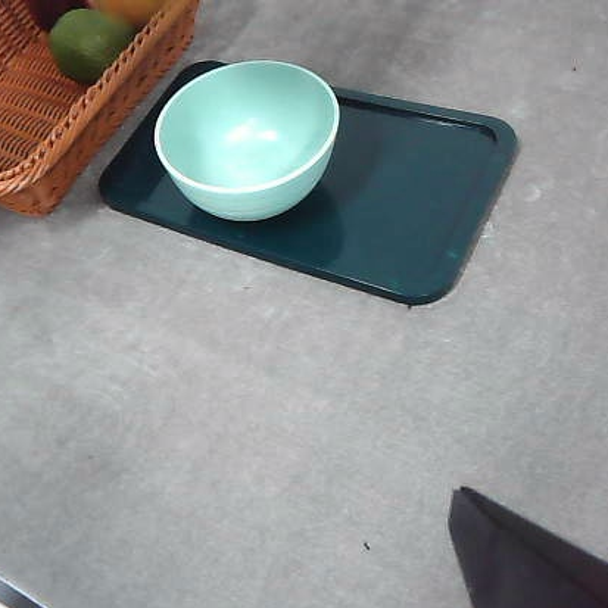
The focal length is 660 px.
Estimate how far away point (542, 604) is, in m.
0.094
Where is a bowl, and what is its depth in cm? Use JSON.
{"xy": [248, 137], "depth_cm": 48.2}
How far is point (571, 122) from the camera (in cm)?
45.9
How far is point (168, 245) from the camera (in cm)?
46.8
